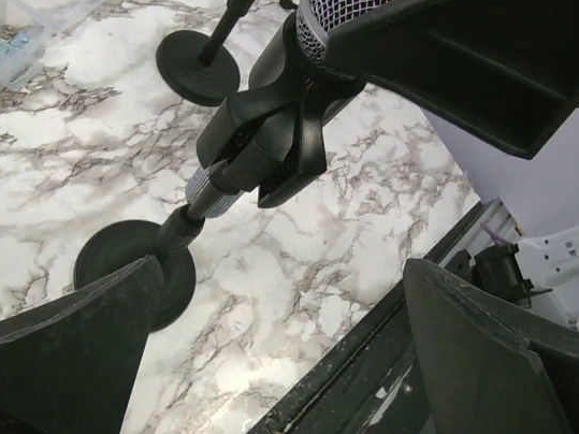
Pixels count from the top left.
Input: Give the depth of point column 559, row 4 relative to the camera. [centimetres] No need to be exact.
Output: 12 centimetres
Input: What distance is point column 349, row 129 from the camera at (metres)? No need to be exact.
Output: 0.67 metres
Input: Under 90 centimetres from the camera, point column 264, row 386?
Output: yes
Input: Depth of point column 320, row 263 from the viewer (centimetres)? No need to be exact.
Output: 53 centimetres
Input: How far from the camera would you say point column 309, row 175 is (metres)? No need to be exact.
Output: 0.17 metres
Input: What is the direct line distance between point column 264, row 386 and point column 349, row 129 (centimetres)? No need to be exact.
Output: 42 centimetres
